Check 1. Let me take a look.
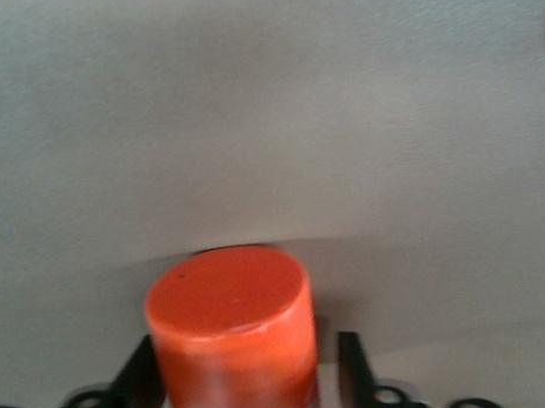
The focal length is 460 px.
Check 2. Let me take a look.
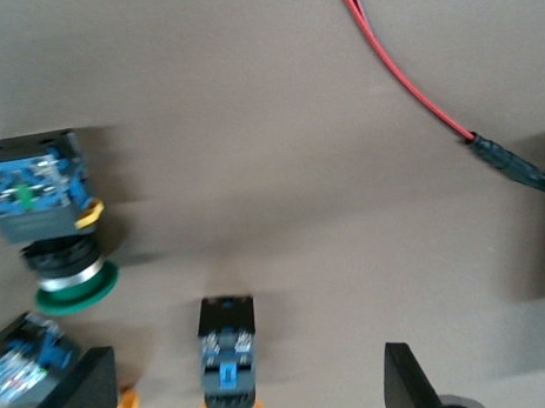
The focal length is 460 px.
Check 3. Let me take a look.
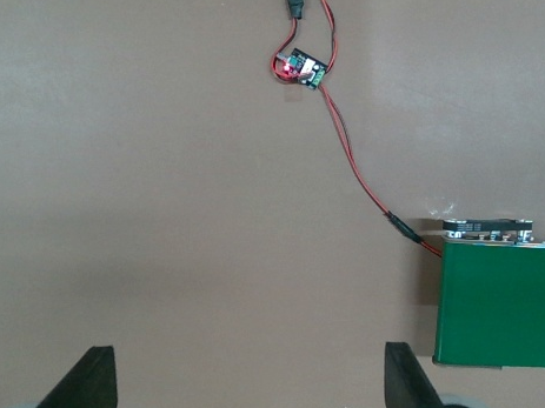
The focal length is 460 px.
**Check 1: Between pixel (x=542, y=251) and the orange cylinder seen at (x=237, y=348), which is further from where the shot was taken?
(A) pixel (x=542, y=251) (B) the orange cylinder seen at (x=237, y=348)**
(A) pixel (x=542, y=251)

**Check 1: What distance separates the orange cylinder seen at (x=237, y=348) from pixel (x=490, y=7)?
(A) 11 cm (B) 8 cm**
(A) 11 cm

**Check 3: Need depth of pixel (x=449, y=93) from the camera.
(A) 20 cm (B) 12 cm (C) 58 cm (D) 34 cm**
(C) 58 cm

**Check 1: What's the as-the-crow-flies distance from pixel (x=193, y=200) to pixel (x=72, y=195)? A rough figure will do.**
4 cm.

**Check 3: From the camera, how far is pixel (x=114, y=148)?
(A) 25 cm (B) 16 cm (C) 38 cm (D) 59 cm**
(D) 59 cm

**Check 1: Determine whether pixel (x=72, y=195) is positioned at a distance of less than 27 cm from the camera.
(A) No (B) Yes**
(B) Yes

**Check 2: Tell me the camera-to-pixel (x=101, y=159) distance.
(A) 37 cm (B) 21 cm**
(B) 21 cm

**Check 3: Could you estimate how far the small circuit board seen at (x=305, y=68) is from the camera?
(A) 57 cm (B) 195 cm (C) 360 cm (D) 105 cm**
(A) 57 cm

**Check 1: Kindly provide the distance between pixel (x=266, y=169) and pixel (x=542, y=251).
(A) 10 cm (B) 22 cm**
(A) 10 cm

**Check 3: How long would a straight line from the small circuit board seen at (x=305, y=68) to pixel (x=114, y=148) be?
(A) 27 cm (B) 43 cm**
(A) 27 cm

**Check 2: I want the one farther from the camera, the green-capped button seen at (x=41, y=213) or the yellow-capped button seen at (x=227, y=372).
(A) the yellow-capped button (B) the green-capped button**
(A) the yellow-capped button

